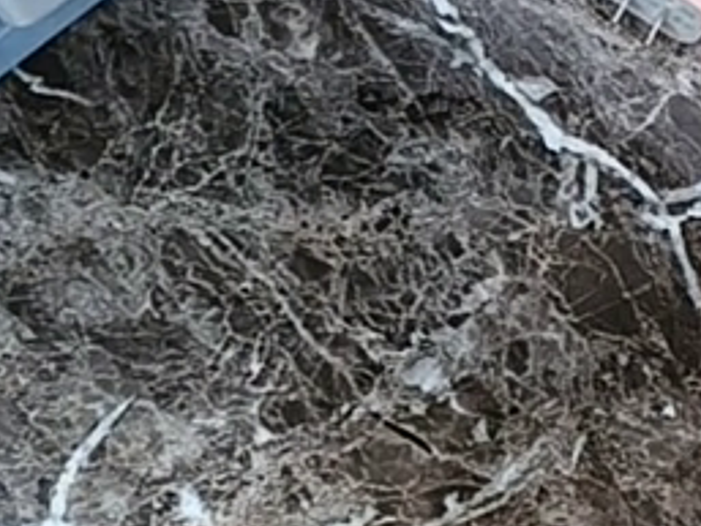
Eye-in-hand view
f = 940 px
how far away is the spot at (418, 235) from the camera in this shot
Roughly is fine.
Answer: 29 centimeters
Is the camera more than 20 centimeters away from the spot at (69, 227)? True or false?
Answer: true
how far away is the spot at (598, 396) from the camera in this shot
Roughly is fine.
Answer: 28 centimeters
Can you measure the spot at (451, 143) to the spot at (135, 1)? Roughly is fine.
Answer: 11 centimeters
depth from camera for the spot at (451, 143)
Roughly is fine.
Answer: 29 centimeters
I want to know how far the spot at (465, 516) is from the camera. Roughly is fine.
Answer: 28 centimeters
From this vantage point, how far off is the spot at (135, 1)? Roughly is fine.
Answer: 30 centimeters
